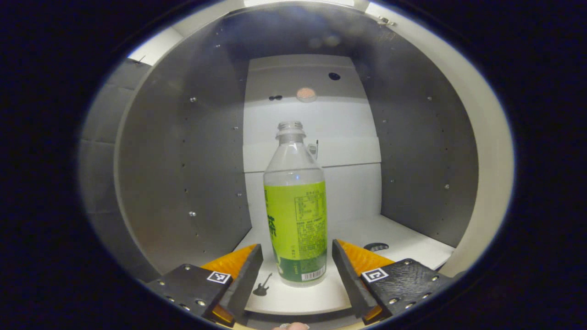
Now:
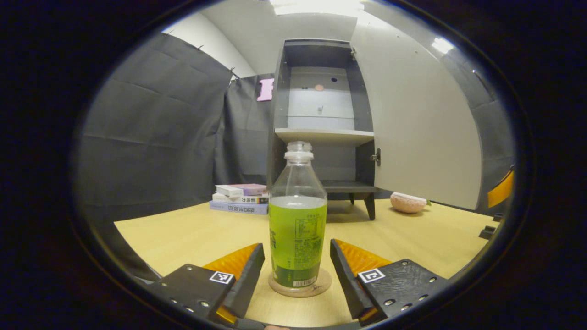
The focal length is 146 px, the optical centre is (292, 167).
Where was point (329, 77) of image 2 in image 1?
[323, 71]
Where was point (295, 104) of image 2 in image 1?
[257, 138]
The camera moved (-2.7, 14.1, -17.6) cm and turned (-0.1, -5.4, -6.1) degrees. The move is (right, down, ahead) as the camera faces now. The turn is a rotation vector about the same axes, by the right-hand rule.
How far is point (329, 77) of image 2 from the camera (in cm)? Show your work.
Same point in image 1: (323, 71)
Lens distortion: too large to triangulate
Depth by eye: about 34.1 cm
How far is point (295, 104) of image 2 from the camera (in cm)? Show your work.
Same point in image 1: (257, 138)
Lens distortion: too large to triangulate
Depth by eye: about 34.4 cm
